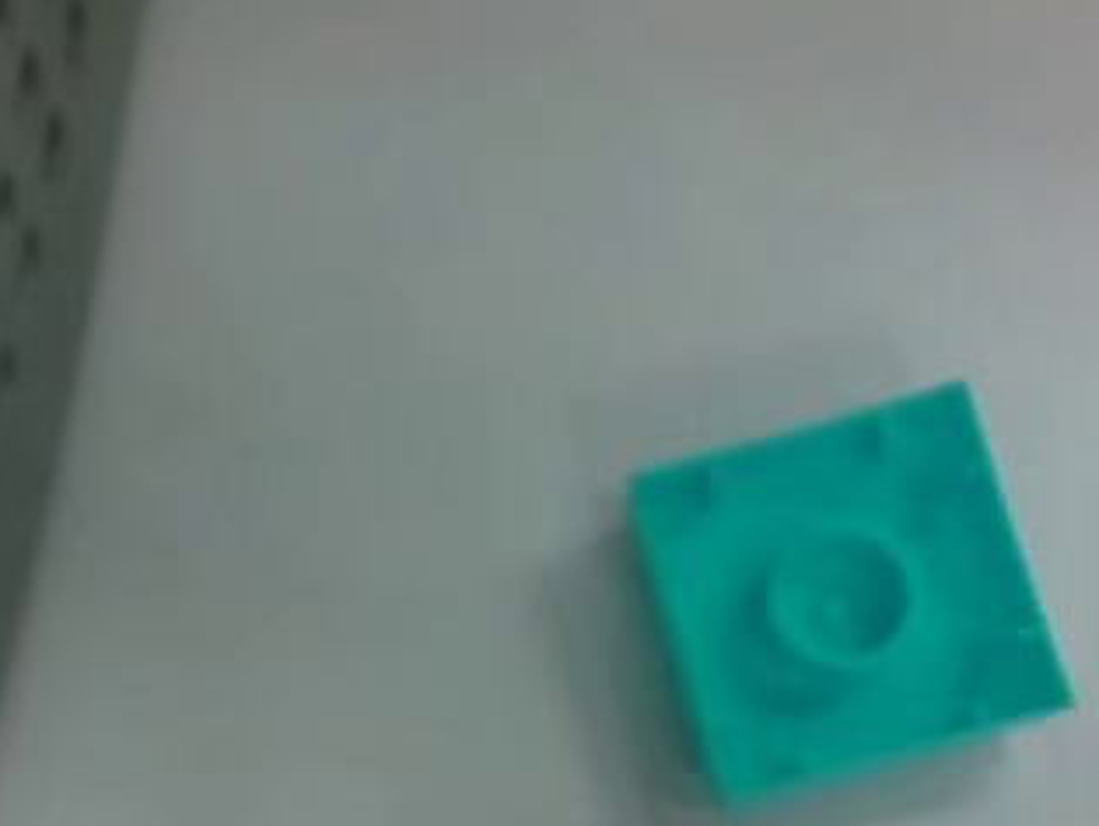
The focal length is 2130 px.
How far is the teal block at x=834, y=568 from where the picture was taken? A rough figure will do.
19 centimetres.

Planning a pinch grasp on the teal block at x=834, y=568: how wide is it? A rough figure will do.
Roughly 3 centimetres.

